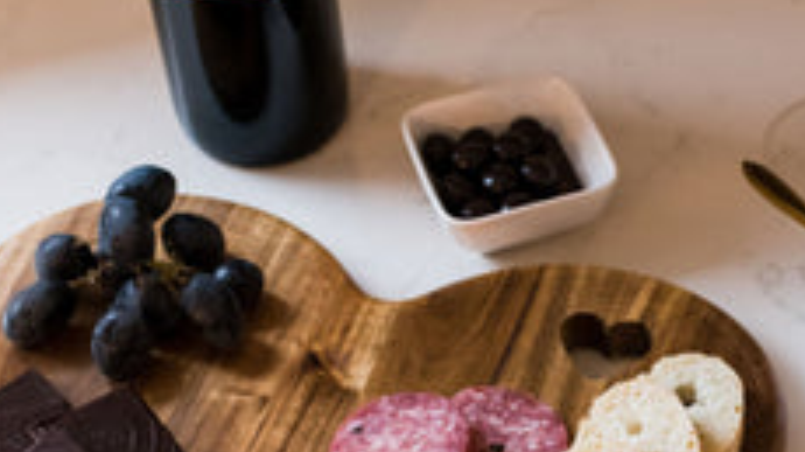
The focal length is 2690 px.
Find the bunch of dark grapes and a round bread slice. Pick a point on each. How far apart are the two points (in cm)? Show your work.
Bunch of dark grapes: pixel (138, 278), depth ≈ 104.5 cm
Round bread slice: pixel (656, 443), depth ≈ 99.5 cm
Offset across the image ≈ 21.0 cm
Depth offset = 104.5 - 99.5 = 5.0 cm
Straight-line distance = √(offset across the image² + depth offset²) = √(21.0² + 5.0²) = 21.6 cm
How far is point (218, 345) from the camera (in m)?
1.05
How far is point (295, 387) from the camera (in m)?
1.05
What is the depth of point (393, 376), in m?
1.05
